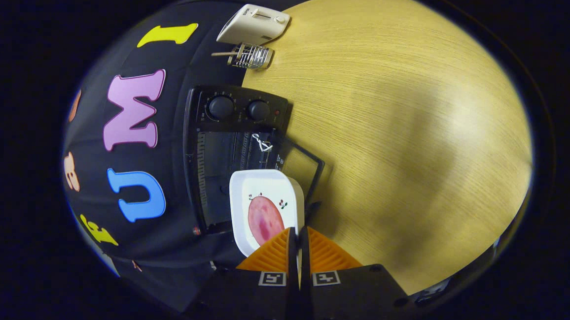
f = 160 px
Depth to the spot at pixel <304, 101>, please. approximately 11.2 inches
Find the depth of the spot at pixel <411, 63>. approximately 4.8 inches
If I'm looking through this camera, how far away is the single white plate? approximately 7.1 inches
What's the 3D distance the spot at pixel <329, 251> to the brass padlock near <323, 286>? There isn't a brass padlock in this view.
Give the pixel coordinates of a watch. No watch in view, so I can't say.
